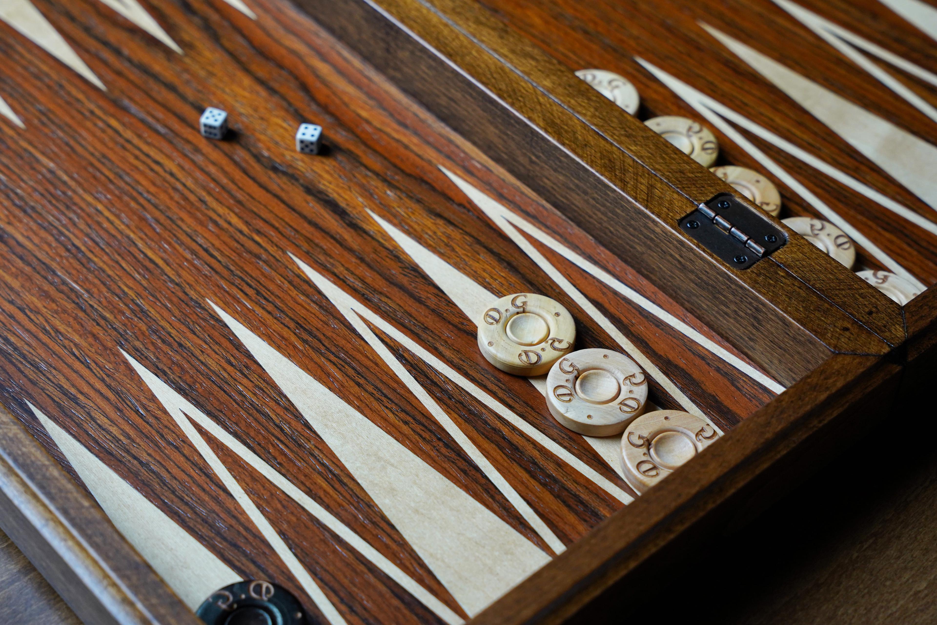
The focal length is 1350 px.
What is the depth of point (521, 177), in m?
0.491
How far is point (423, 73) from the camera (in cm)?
50.4
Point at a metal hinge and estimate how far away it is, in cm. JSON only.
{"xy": [733, 231], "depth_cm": 44.3}
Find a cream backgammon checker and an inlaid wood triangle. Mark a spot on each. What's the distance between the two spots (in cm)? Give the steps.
Cream backgammon checker: at (596, 392), depth ≈ 43.0 cm
Inlaid wood triangle: at (409, 489), depth ≈ 41.2 cm
Offset across the image ≈ 6.6 cm
Depth offset = 43.0 - 41.2 = 1.8 cm
Distance = sqrt(offset across the image^2 + depth offset^2) = sqrt(6.6^2 + 1.8^2) = 6.8 cm
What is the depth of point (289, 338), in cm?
44.6
